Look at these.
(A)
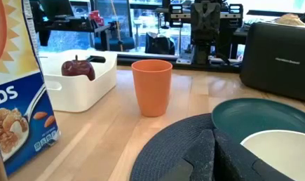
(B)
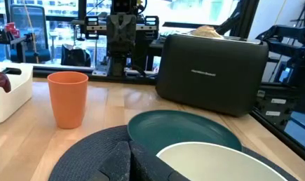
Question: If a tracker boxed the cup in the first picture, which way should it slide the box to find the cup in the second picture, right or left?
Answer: Left

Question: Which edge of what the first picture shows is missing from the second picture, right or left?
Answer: Left

